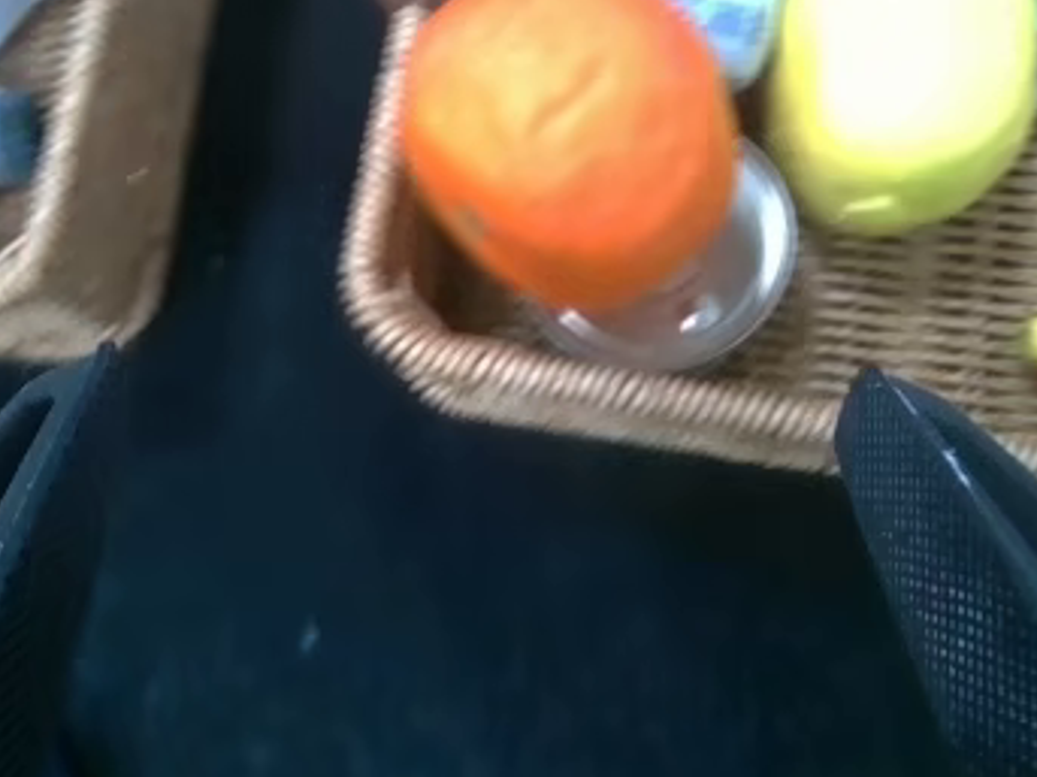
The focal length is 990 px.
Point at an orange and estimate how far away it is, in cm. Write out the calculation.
Position in the image: (569, 107)
Edge pixels: (446, 3), (696, 253)
Span in pixels = √((696 − 446)² + (253 − 3)²) = 354 px
True span ≈ 7.2 cm
Depth = focal length × true span ÷ span in pixels = 990 × 7.2 ÷ 354 = 20.1 cm
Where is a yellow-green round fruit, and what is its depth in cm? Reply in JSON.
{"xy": [905, 86], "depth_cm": 22.1}
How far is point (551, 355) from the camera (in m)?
0.271
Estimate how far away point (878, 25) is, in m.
0.222
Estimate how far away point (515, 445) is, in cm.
28.5
